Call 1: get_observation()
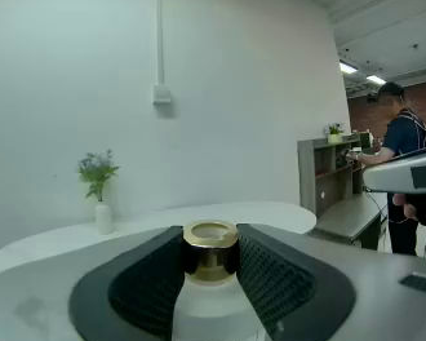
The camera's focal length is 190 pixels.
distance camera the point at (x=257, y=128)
1128 mm.
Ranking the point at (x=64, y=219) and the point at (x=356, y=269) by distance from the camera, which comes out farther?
I'd go with the point at (x=64, y=219).
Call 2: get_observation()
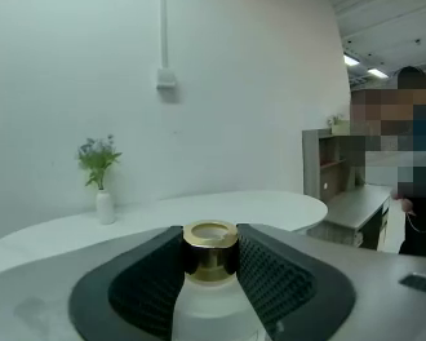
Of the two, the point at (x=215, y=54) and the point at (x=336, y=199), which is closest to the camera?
The point at (x=215, y=54), by the look of it.
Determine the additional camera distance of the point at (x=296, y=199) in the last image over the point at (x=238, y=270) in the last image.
It's 676 mm farther away.
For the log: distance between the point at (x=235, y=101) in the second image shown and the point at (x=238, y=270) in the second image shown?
roughly 978 mm
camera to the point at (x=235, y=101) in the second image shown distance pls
About 989 mm.
